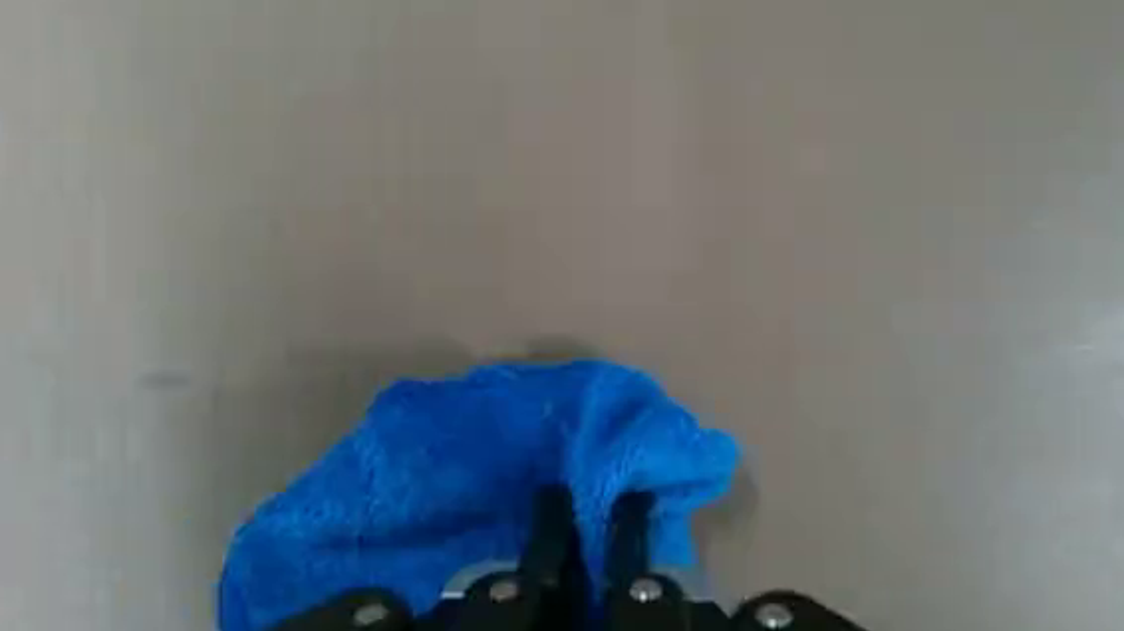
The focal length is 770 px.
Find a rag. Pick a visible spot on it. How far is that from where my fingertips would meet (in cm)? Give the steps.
Where the fingertips would meet: at (598, 530), depth ≈ 15.6 cm
Rag: at (477, 467), depth ≈ 14.9 cm
Ahead = object depth - fingertip depth = 14.9 - 15.6 = -0.7 cm
Right of the fingertips ≈ -2.3 cm
Down from the fingertips ≈ -1.4 cm
Straight-line distance = √(ahead² + right² + down²) = √((-0.7)² + (-2.3)² + (-1.4)²) = 2.8 cm
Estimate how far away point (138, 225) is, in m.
0.157
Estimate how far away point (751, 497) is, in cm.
17.3
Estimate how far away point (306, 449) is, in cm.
16.3
